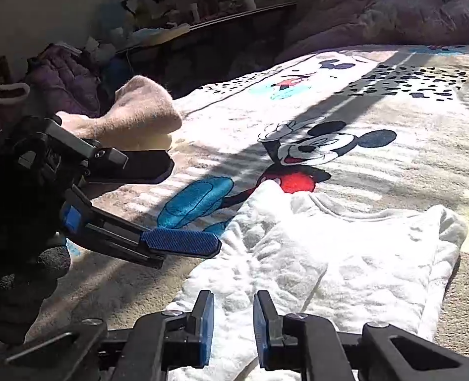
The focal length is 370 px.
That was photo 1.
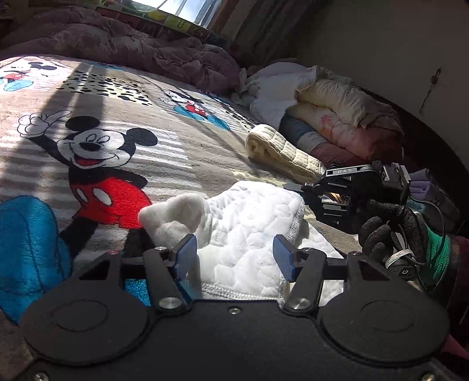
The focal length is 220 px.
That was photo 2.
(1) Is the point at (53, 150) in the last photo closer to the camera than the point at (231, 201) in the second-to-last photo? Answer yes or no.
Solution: yes
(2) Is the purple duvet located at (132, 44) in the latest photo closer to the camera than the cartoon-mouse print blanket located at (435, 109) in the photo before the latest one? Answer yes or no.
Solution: no
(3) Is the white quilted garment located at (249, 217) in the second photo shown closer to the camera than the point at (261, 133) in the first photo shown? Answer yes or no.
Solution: yes
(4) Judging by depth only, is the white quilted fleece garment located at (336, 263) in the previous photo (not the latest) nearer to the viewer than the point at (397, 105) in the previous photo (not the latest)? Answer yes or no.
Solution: yes
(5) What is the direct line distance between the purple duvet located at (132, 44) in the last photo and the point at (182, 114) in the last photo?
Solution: 32 inches
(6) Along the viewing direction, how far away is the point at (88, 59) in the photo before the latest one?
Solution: 52 inches
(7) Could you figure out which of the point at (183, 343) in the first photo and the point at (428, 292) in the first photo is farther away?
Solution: the point at (428, 292) in the first photo
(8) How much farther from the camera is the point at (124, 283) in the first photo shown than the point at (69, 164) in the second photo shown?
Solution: 7 inches
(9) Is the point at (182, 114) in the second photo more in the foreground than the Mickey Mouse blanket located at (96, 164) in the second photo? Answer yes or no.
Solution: no
